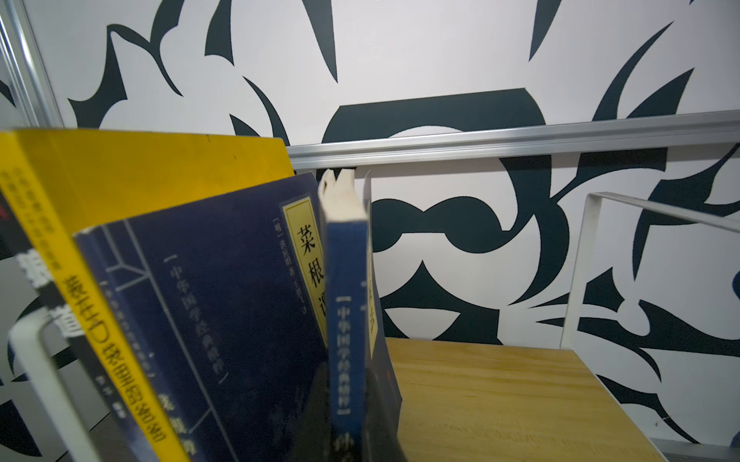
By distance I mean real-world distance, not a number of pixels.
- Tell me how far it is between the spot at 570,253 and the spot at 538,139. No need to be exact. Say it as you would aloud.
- Six inches.
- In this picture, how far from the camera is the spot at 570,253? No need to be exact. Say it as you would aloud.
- Fourteen inches.
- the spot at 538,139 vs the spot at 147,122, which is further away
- The spot at 147,122.
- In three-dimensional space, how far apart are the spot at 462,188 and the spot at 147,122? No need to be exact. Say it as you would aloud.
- Nineteen inches.
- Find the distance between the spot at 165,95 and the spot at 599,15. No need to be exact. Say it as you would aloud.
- Twenty-two inches.
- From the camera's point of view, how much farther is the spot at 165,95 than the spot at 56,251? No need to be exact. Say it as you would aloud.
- Twelve inches.
